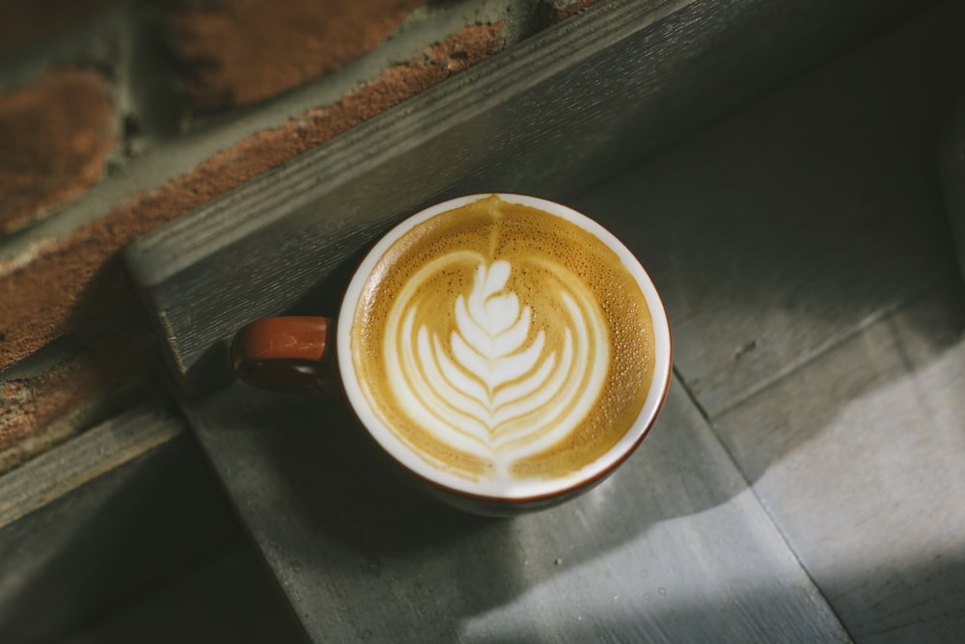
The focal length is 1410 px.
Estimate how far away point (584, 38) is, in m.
0.401
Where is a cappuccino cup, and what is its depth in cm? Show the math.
Pixel: (486, 352)
Endpoints: (235, 344), (668, 360)
Apparent size = sqrt((668 - 235)**2 + (360 - 344)**2) = 433 px
Actual size ~ 12.3 cm
Depth = focal length * actual size / apparent size = 1410 * 12.3 / 433 = 40.1 cm
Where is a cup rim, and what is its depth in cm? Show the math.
Pixel: (510, 487)
Endpoints: (336, 339), (669, 389)
Apparent size = sqrt((669 - 336)**2 + (389 - 339)**2) = 337 px
Actual size ~ 9.3 cm
Depth = focal length * actual size / apparent size = 1410 * 9.3 / 337 = 38.9 cm
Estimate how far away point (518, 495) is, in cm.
38.3
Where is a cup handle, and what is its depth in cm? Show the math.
Pixel: (288, 355)
Endpoints: (232, 348), (335, 361)
Apparent size = sqrt((335 - 232)**2 + (361 - 348)**2) = 104 px
Actual size ~ 2.9 cm
Depth = focal length * actual size / apparent size = 1410 * 2.9 / 104 = 39.3 cm
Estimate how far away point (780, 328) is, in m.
0.478
